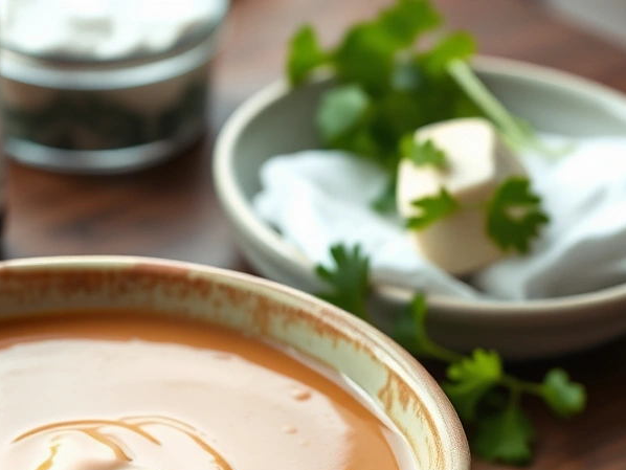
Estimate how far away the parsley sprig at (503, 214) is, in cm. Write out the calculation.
Opposite edges: (412, 201), (542, 229)
Real size ~ 3.6 cm
Size in pixels = sqrt((542 - 412)**2 + (229 - 201)**2) = 133 px
Focal length ~ 2400 px
Depth = focal length * real size / size in pixels = 2400 * 3.6 / 133 = 65.0 cm
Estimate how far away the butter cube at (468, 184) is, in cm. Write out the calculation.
Opposite edges: (462, 118), (462, 277)
Real size ~ 4.4 cm
Size in pixels = 277 - 118 = 159 px
Depth = focal length * real size / size in pixels = 2400 * 4.4 / 159 = 66.4 cm
